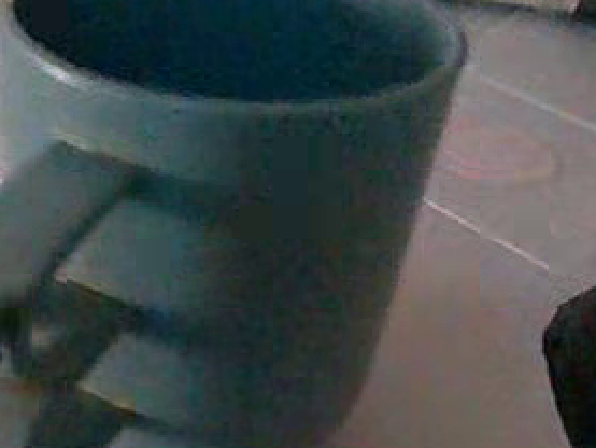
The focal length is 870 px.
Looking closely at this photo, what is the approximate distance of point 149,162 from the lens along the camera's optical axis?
120 mm

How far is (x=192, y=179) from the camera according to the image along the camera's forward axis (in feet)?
0.398

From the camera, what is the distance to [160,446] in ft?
0.498

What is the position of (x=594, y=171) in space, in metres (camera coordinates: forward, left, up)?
(0.298, -0.096, 0.017)

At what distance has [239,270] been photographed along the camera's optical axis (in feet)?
0.429

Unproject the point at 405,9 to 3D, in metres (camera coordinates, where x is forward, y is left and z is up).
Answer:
(0.172, -0.020, 0.041)

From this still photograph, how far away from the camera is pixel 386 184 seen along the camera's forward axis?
0.453 feet

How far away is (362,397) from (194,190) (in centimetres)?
8.3

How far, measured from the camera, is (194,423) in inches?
5.86

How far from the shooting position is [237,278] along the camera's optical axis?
13.2 centimetres

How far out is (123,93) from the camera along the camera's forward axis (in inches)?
4.59

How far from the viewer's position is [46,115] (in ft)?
0.406

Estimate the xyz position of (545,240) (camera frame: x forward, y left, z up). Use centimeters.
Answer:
(25.5, -6.9, -0.5)

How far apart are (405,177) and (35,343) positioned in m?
0.066
